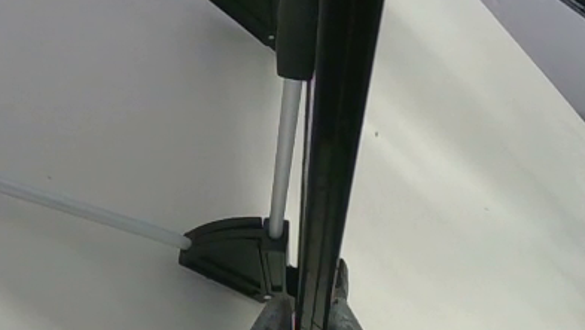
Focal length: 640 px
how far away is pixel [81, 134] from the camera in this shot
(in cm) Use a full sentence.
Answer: Pixel [81, 134] has a depth from the camera of 25.1 cm.
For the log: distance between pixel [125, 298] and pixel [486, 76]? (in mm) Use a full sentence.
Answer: The actual distance between pixel [125, 298] and pixel [486, 76] is close to 434 mm.
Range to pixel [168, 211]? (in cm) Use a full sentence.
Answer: The depth of pixel [168, 211] is 25.7 cm.
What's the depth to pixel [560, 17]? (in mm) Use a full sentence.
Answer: Pixel [560, 17] is at a depth of 722 mm.
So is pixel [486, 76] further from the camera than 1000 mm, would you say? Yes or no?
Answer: No
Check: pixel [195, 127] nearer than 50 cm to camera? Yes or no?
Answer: Yes
